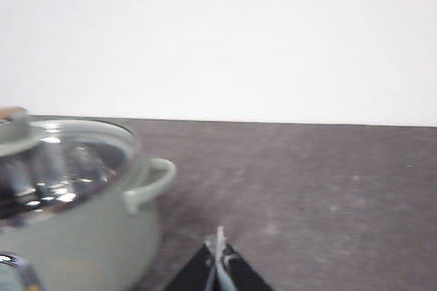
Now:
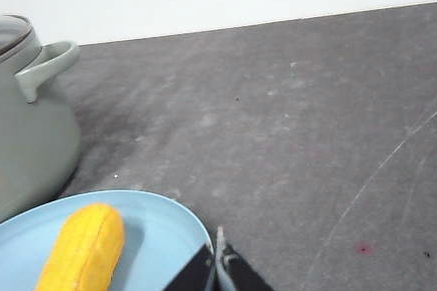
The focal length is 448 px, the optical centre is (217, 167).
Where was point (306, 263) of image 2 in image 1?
out of view
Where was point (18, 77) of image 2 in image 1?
[125, 195]
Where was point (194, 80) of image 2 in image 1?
[261, 179]
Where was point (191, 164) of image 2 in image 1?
hidden
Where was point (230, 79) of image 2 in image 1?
[295, 184]
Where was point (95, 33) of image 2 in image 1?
[173, 111]
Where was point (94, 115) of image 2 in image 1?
[169, 202]
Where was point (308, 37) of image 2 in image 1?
[372, 148]
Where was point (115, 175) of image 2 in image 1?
hidden
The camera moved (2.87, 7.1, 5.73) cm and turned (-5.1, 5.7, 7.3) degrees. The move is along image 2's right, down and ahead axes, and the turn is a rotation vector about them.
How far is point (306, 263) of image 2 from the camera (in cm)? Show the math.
Match in image 1: out of view, so can't triangulate
Estimated depth ≈ 28.9 cm
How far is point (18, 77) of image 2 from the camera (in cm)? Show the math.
Match in image 1: (125, 195)
Lens distortion: small
Corrected for the turn = (125, 195) rotated by (5.1, -5.7, -7.3) degrees = (80, 170)
Shift in y = 170 − 77 = 93 px
Pixels from centre = 170 − 167 = 3 px
Depth = (focal length × move down − pixels from centre × move ahead) / shift = (448 × 7.1 − 3 × 5.73) / 93 = (3180.8 − 17.19) / 93 = 3163.61 / 93 = 34.0 cm
